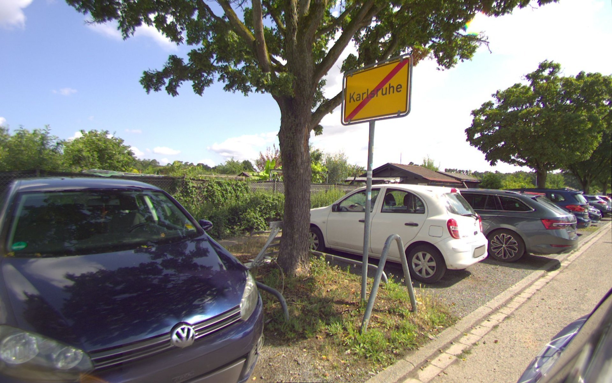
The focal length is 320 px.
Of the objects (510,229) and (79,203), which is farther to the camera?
(510,229)

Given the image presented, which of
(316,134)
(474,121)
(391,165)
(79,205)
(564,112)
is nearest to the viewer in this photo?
(79,205)

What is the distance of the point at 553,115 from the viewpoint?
1266 centimetres

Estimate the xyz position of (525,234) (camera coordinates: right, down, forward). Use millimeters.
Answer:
(4526, 902, 6403)

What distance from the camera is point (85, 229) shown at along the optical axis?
4.01m

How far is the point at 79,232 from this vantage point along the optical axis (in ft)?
12.7

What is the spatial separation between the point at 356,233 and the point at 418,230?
48.3 inches

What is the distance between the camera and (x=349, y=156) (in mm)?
21263

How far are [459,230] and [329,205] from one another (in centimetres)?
252

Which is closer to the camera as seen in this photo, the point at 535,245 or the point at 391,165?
the point at 535,245

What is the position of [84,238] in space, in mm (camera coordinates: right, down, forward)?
(-2708, 602, 3944)

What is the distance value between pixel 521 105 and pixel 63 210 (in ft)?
59.3

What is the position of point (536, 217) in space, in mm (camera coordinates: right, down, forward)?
(4697, 576, 6330)

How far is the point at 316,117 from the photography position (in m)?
5.08

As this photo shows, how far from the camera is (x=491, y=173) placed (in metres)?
27.3

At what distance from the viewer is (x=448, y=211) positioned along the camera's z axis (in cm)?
501

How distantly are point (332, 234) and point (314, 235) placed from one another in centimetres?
49

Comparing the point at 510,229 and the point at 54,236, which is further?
the point at 510,229

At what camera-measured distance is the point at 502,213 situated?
669cm

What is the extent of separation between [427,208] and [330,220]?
1998 millimetres

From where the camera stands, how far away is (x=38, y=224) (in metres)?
3.20

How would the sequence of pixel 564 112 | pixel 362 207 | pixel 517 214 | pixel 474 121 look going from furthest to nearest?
pixel 474 121 → pixel 564 112 → pixel 517 214 → pixel 362 207

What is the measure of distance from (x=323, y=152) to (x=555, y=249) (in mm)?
19741
